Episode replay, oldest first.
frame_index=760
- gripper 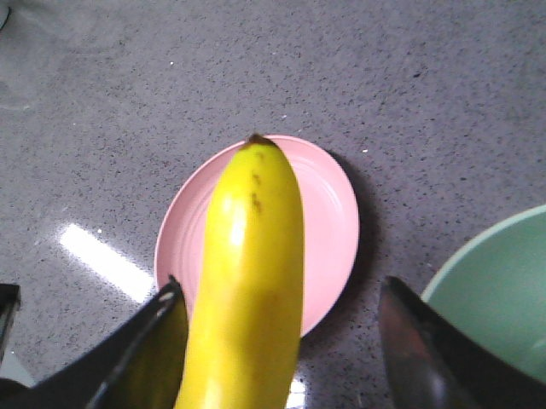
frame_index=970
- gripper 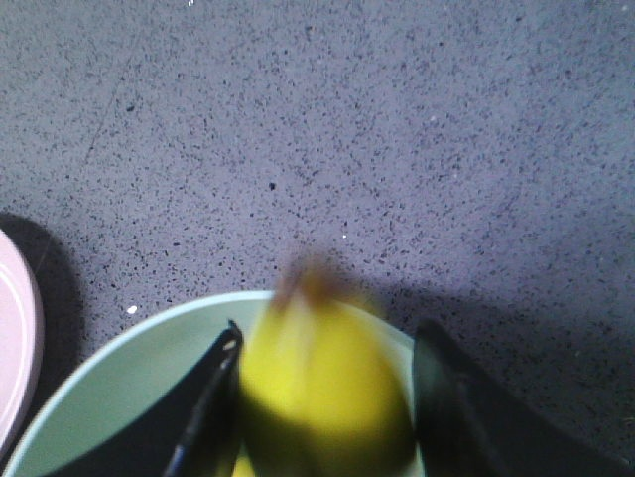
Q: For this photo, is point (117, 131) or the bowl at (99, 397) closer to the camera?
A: bowl at (99, 397)
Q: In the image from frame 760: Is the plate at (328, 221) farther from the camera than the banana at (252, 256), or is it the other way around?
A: plate
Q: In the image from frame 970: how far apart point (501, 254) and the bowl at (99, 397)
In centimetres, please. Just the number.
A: 20.1
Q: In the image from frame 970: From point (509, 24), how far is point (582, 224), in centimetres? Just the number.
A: 13.4
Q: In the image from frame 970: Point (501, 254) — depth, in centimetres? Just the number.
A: 25.7
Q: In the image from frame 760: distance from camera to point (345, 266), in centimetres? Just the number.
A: 30.8
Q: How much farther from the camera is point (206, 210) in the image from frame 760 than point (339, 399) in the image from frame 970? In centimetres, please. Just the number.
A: 30.6
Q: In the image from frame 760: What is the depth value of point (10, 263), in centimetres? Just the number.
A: 52.0
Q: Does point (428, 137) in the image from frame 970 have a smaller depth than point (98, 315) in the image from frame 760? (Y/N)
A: Y
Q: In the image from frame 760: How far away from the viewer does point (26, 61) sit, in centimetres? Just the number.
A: 76.9
